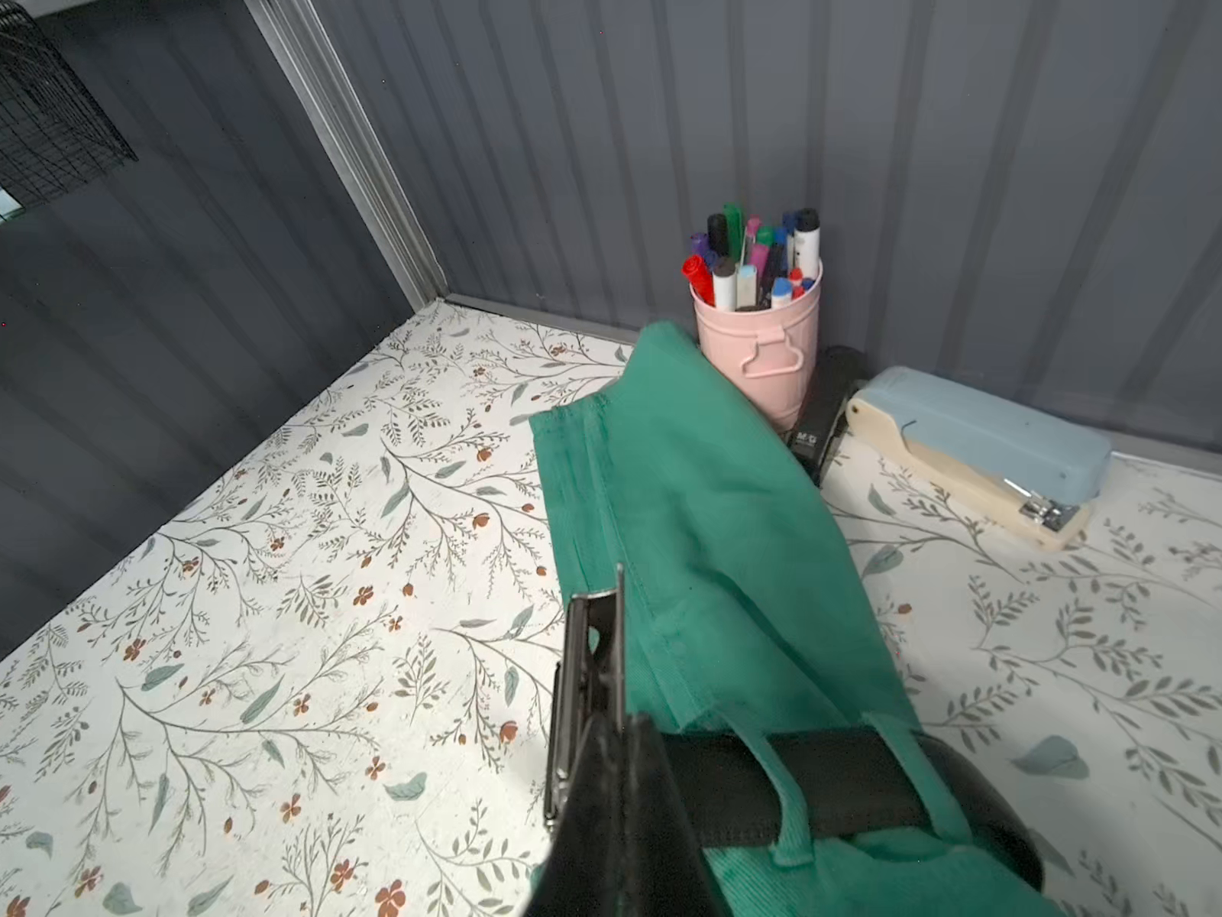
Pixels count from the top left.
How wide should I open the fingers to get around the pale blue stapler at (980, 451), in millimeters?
About 65 millimeters across.
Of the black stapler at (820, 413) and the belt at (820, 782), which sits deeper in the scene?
the black stapler
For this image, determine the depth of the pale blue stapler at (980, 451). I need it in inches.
Roughly 12.5 inches from the viewpoint.
